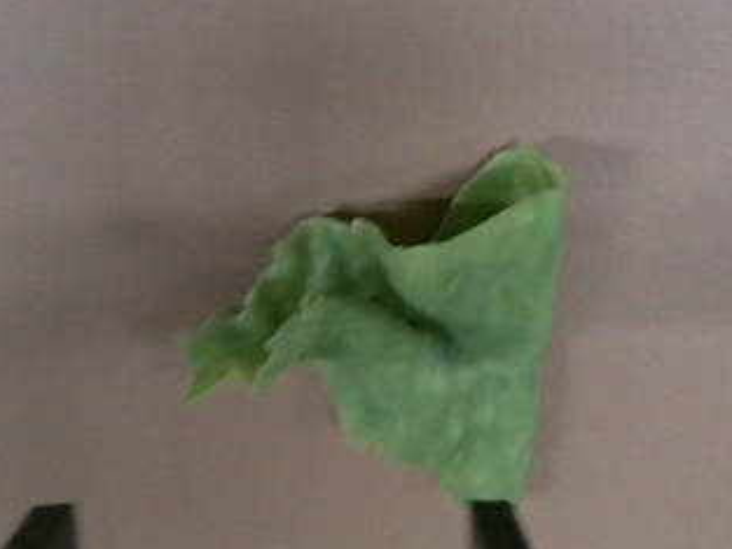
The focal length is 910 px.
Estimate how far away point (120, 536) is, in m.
0.302
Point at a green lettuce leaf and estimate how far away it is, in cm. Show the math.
Location: (424, 337)
Opposite edges: (251, 290), (548, 331)
Span in pixels = √((548 - 251)² + (331 - 290)²) = 300 px
Physical span ≈ 7.9 cm
Depth = focal length · physical span / span in pixels = 910 · 7.9 / 300 = 24.0 cm
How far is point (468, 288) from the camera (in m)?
0.223
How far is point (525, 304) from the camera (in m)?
0.226
